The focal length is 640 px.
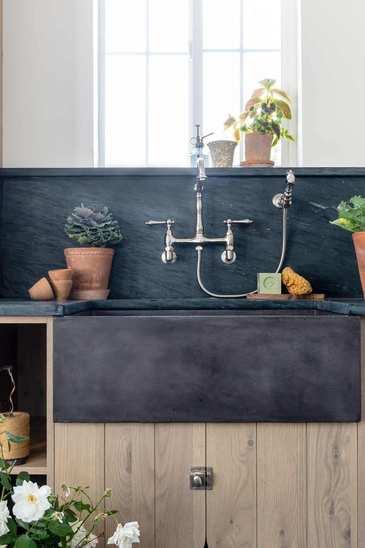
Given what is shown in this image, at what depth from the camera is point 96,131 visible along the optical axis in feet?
7.86

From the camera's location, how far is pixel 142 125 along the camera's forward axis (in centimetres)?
252

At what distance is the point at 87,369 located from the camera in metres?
1.48

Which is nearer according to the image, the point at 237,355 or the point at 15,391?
the point at 237,355

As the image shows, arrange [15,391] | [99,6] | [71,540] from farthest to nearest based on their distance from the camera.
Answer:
1. [99,6]
2. [15,391]
3. [71,540]

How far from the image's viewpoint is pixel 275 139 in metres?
2.32

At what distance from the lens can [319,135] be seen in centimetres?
233

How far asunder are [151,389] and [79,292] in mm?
733

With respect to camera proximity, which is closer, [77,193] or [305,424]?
[305,424]

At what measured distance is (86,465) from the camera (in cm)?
149

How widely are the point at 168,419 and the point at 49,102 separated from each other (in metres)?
1.37

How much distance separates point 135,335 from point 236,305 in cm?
67

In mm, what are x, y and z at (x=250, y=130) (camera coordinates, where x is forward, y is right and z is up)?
(2292, 239, 499)

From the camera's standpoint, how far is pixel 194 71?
2.52 m

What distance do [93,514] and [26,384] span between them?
75 cm

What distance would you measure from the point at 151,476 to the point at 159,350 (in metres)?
0.30

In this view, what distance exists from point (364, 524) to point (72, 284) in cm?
114

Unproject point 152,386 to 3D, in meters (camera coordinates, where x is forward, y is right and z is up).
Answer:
(1.47, -0.07, -0.26)

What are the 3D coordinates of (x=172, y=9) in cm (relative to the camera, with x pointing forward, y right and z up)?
(256, -4, 101)

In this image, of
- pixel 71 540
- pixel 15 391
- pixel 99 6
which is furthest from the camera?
pixel 99 6

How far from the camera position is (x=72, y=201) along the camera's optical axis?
226 cm

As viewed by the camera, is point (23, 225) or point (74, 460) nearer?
point (74, 460)

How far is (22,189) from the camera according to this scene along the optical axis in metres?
2.26
